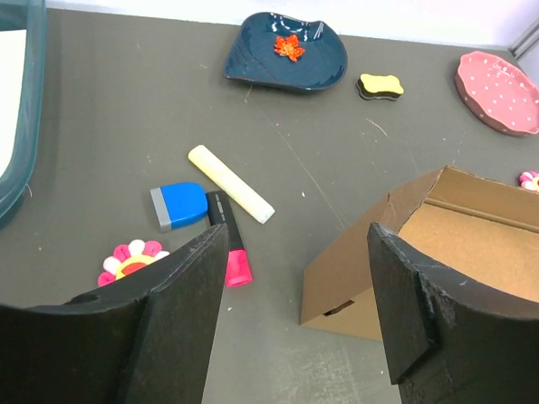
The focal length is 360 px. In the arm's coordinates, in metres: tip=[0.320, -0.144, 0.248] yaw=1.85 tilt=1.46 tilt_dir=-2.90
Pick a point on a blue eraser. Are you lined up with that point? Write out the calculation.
Blue eraser: pixel (179, 204)
Spot straight below the gripper: (225, 334)
Offset right in the picture: about -0.063 m
Offset up in the picture: about 0.116 m
Picture right, in the arm's axes = (cos(yaw), sin(yaw)) = (cos(1.85), sin(1.85)) = (-0.276, 0.961)
Picture up, in the arm's axes = (-sin(yaw), cos(yaw)) = (-0.961, -0.276)
Move = offset right * picture right + offset up * picture up = -0.063 * (-0.276, 0.961) + 0.116 * (-0.961, -0.276) = (-0.094, -0.093) m
Target = tip + move = (0.320, -0.144) + (-0.094, -0.093) = (0.226, -0.237) m
Distance to move = sqrt((-0.094)^2 + (-0.093)^2) = 0.132 m
Lined up (within 0.02 m)? 0.132 >= 0.02, so no
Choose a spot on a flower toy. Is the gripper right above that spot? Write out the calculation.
Flower toy: pixel (129, 258)
Spot straight below the gripper: (225, 334)
Offset right in the picture: about -0.096 m
Offset up in the picture: about 0.054 m
Picture right, in the arm's axes = (cos(yaw), sin(yaw)) = (cos(1.85), sin(1.85)) = (-0.276, 0.961)
Picture up, in the arm's axes = (-sin(yaw), cos(yaw)) = (-0.961, -0.276)
Move = offset right * picture right + offset up * picture up = -0.096 * (-0.276, 0.961) + 0.054 * (-0.961, -0.276) = (-0.025, -0.107) m
Target = tip + move = (0.320, -0.144) + (-0.025, -0.107) = (0.295, -0.251) m
Distance to move = sqrt((-0.025)^2 + (-0.107)^2) = 0.110 m
Lined up (within 0.02 m)? 0.110 >= 0.02, so no
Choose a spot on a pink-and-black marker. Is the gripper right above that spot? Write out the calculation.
Pink-and-black marker: pixel (238, 273)
Spot straight below the gripper: (225, 334)
Offset right in the picture: about 0.004 m
Offset up in the picture: about 0.054 m
Picture right, in the arm's axes = (cos(yaw), sin(yaw)) = (cos(1.85), sin(1.85)) = (-0.276, 0.961)
Picture up, in the arm's axes = (-sin(yaw), cos(yaw)) = (-0.961, -0.276)
Move = offset right * picture right + offset up * picture up = 0.004 * (-0.276, 0.961) + 0.054 * (-0.961, -0.276) = (-0.053, -0.011) m
Target = tip + move = (0.320, -0.144) + (-0.053, -0.011) = (0.267, -0.155) m
Distance to move = sqrt((-0.053)^2 + (-0.011)^2) = 0.054 m
Lined up (within 0.02 m)? 0.054 >= 0.02, so no
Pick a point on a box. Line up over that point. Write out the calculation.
Box: pixel (510, 236)
Spot straight below the gripper: (225, 334)
Offset right in the picture: about 0.174 m
Offset up in the picture: about 0.043 m
Picture right, in the arm's axes = (cos(yaw), sin(yaw)) = (cos(1.85), sin(1.85)) = (-0.276, 0.961)
Picture up, in the arm's axes = (-sin(yaw), cos(yaw)) = (-0.961, -0.276)
Move = offset right * picture right + offset up * picture up = 0.174 * (-0.276, 0.961) + 0.043 * (-0.961, -0.276) = (-0.089, 0.155) m
Target = tip + move = (0.320, -0.144) + (-0.089, 0.155) = (0.231, 0.011) m
Distance to move = sqrt((-0.089)^2 + 0.155^2) = 0.179 m
Already lined up (within 0.02 m)? 0.179 >= 0.02, so no
